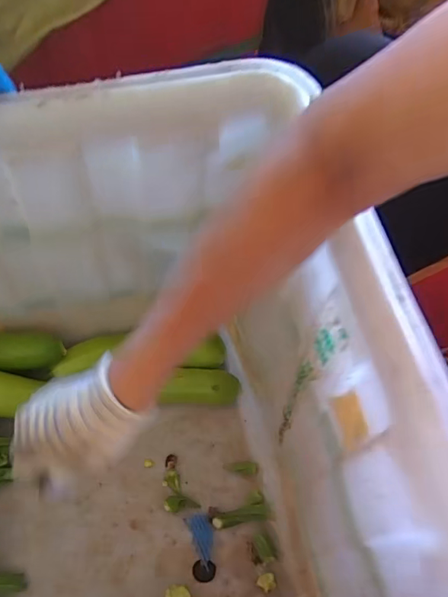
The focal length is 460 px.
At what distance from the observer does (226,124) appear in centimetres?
45.5

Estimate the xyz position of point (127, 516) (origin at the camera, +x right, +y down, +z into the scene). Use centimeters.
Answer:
(-12.5, 28.7, 53.8)

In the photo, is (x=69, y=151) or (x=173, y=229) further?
(x=173, y=229)

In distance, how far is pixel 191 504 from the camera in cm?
55.1

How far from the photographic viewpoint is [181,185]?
1.608 feet

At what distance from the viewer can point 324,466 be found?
0.41 m

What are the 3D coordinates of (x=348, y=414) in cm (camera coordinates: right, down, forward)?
(9.5, 9.4, 36.0)

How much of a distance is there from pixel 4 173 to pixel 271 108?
0.24 m

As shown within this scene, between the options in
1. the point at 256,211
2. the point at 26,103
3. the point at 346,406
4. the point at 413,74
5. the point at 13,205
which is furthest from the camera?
the point at 13,205

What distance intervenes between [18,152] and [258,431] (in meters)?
0.41

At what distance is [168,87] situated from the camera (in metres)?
0.44

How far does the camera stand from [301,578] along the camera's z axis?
1.548 ft

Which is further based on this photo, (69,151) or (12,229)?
(12,229)

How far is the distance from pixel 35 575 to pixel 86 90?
0.52 m

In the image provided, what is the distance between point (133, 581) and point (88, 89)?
519 millimetres

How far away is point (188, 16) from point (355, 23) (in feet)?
0.82

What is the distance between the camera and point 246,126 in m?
0.46

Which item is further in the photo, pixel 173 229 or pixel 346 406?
pixel 173 229

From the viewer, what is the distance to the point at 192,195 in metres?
0.51

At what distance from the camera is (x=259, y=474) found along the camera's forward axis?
58.2 cm

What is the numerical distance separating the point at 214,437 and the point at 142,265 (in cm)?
25.3

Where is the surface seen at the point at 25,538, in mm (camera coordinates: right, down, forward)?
(-248, 299, 491)

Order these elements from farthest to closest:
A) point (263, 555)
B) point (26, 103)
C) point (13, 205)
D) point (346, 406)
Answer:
1. point (263, 555)
2. point (13, 205)
3. point (26, 103)
4. point (346, 406)
